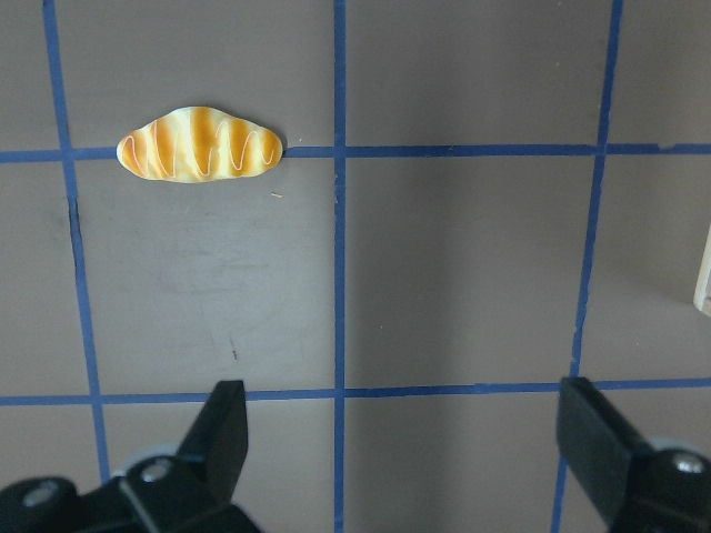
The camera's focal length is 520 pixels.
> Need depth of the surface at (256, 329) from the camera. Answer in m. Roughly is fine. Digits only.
0.50
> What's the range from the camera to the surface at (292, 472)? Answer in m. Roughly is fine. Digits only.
0.54
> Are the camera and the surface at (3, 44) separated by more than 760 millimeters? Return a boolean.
false
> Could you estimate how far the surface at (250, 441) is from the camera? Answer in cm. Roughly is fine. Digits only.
53
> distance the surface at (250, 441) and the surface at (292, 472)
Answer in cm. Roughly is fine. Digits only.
6
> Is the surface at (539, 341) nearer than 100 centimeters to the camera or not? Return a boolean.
true
